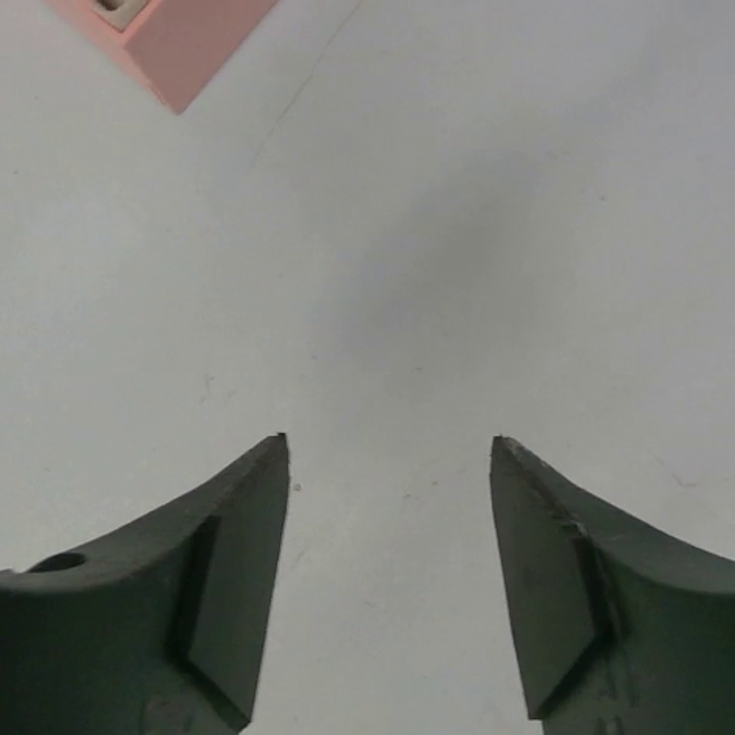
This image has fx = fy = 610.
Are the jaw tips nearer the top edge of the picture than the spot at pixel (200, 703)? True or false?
True.
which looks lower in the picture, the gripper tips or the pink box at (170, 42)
The gripper tips are lower in the picture.
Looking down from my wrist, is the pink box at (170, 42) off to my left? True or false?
True.
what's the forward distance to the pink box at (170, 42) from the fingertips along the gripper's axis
About 174 millimetres, forward only.
